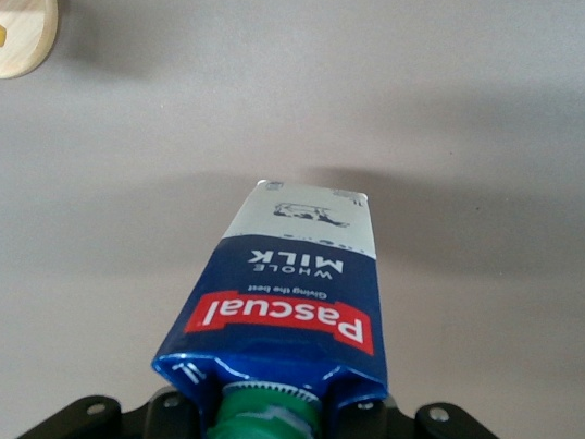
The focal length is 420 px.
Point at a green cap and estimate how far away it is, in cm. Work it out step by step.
Pixel: (262, 437)
Edge pixels: (207, 434), (319, 434)
Size in pixels = 319 − 207 = 112 px
Physical size ≈ 3.0 cm
Distance from the camera = focal length × physical size / size in pixels = 420 × 3.0 / 112 = 11.2 cm
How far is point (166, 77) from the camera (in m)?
0.379
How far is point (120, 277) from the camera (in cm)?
44.9
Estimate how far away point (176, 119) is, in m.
0.390
